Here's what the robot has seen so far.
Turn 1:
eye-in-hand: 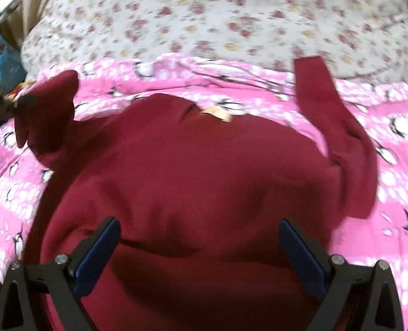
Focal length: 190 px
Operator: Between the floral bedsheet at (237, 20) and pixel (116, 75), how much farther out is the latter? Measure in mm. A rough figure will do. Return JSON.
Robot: {"result_mm": 59}
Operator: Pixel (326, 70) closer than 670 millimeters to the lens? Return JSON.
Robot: {"result": true}
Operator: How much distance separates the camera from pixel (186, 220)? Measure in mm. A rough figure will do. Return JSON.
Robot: {"result_mm": 163}
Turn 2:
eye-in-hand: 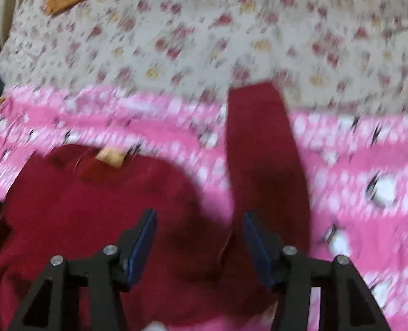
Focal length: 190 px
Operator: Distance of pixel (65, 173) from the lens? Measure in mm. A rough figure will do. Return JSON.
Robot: {"result_mm": 246}
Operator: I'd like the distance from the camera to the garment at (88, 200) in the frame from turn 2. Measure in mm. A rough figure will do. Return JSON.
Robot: {"result_mm": 219}
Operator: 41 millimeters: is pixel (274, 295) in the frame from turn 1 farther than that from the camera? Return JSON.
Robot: {"result": true}
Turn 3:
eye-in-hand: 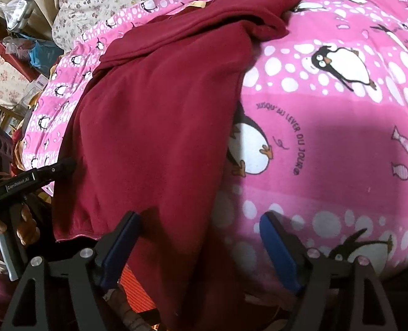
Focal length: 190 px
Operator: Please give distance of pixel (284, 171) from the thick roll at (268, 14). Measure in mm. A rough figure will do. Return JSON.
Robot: {"result_mm": 142}
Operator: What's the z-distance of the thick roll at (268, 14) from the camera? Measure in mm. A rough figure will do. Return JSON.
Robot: {"result_mm": 125}
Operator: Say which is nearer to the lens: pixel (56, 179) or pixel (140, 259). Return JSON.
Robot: {"result": "pixel (140, 259)"}
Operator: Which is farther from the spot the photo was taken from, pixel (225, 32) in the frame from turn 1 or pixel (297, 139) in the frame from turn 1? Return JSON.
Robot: {"result": "pixel (225, 32) in the frame from turn 1"}
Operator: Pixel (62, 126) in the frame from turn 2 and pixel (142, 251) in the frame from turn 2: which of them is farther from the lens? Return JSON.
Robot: {"result": "pixel (62, 126) in the frame from turn 2"}
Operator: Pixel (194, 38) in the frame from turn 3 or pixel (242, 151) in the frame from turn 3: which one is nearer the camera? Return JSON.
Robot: {"result": "pixel (242, 151) in the frame from turn 3"}
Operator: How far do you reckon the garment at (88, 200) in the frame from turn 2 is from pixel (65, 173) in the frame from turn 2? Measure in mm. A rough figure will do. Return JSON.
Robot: {"result_mm": 78}
